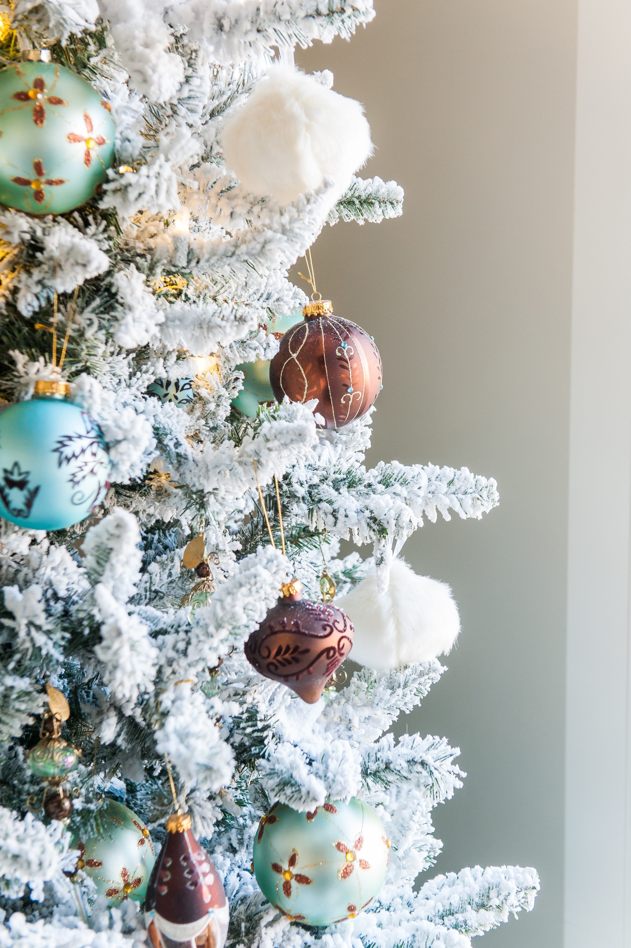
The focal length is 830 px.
gripper opening for the gold leaf charm ornament at (54,757) ... 1.2 in
gripper opening for the fluffy white ornament at (296,137) ... 3.5 in
gripper opening for the turquoise blue ball ornament at (321,861) ... 2.9 in
the gold leaf charm ornament at (54,757) size along longest axis ... 3.0 in
range to the gold leaf charm ornament at (54,757) ... 18.4 in
the turquoise blue ball ornament at (321,861) depth ... 20.8 in
